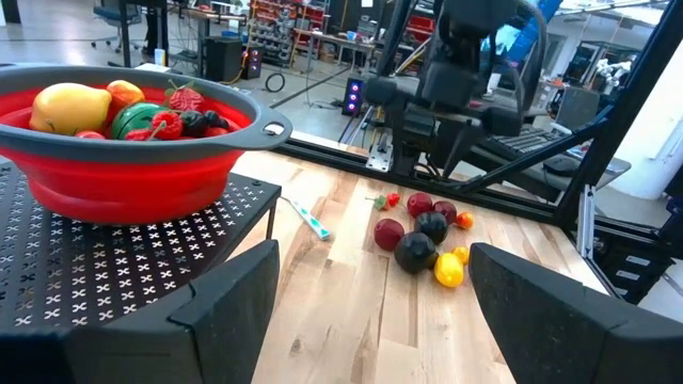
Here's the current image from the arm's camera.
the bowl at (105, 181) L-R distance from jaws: left by 0.15m
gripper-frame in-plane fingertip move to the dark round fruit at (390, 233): right by 0.05m / down by 0.14m
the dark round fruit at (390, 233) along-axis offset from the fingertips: 0.30m
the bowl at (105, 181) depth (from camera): 0.20m
